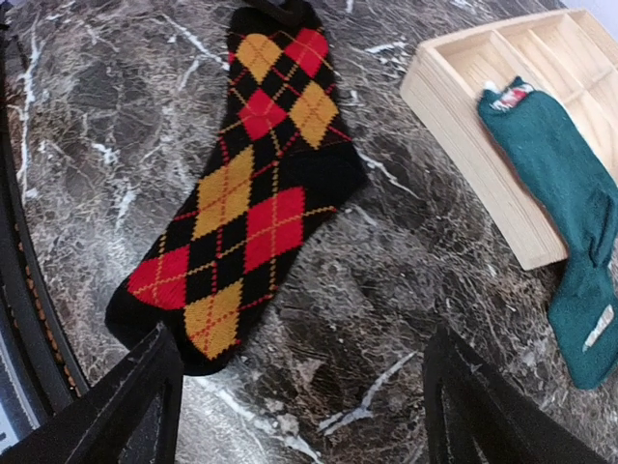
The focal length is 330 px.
Would you say the spot at pixel 238,285 sits under 400 mm away from the camera? Return a boolean.
=> true
Does the camera see the spot at pixel 547,213 from a shorter distance than the spot at pixel 110,166? Return a boolean.
=> true
From the camera, how far is the spot at pixel 175,250? I need it in millimeters.
=> 182
Less than 400 mm between the lens and the spot at pixel 511,274? Return a boolean.
=> true
Work out how much farther the spot at pixel 412,193 lies from the camera than the spot at pixel 127,301 does. I need it in millimeters.
=> 37
Between the spot at pixel 110,166 and the spot at pixel 175,250, how far is it? I need it in millimeters.
=> 87
